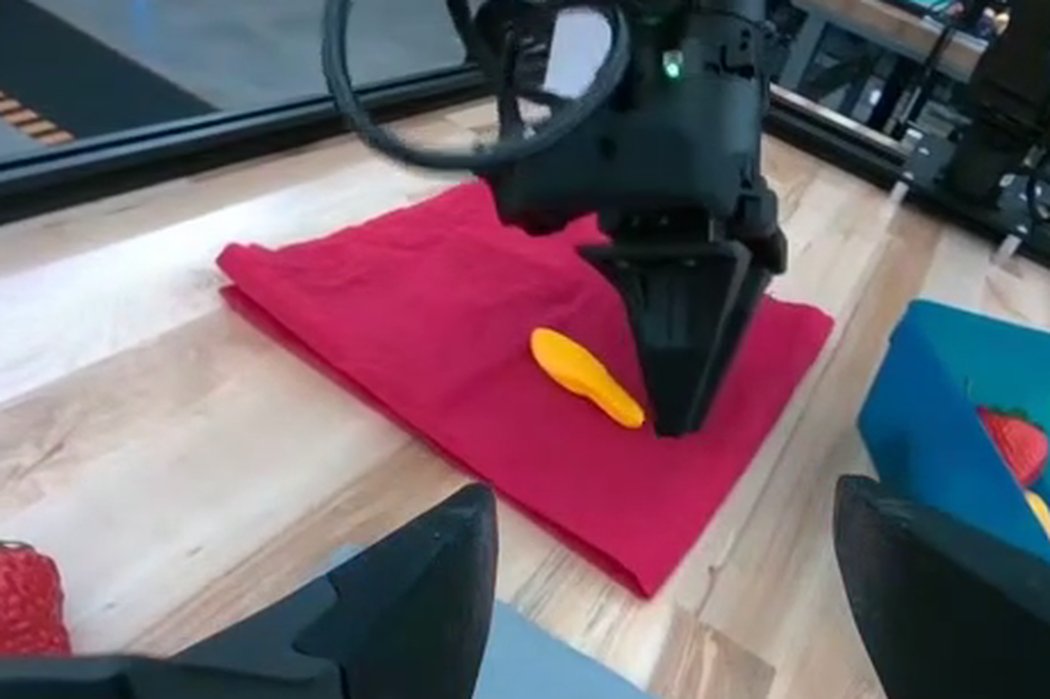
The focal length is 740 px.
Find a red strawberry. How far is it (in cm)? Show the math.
Position in the image: (1021, 440)
Edges: (1002, 410), (1040, 472)
Span in the image = sqrt((1040 - 1002)^2 + (472 - 410)^2) = 73 px
Real span: about 3.4 cm
Depth = focal length * real span / span in the image = 740 * 3.4 / 73 = 34.5 cm
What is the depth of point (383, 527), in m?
0.26
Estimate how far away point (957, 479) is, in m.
0.30
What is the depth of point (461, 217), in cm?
42.1
